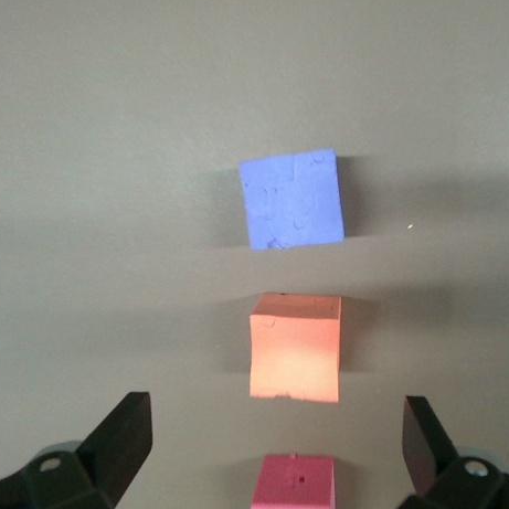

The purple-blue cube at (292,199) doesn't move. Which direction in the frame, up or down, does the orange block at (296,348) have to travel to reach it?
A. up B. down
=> A. up
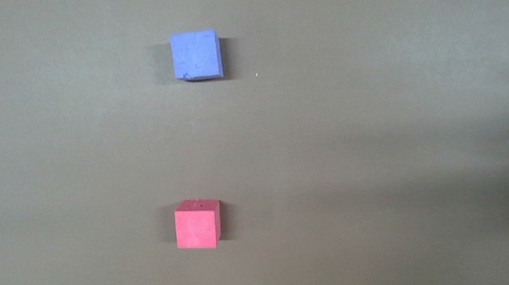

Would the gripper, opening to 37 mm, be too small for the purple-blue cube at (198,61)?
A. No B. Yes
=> B. Yes
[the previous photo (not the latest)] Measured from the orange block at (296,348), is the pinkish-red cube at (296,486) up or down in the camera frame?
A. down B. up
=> A. down
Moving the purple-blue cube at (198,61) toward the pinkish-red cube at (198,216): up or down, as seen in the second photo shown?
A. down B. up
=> A. down
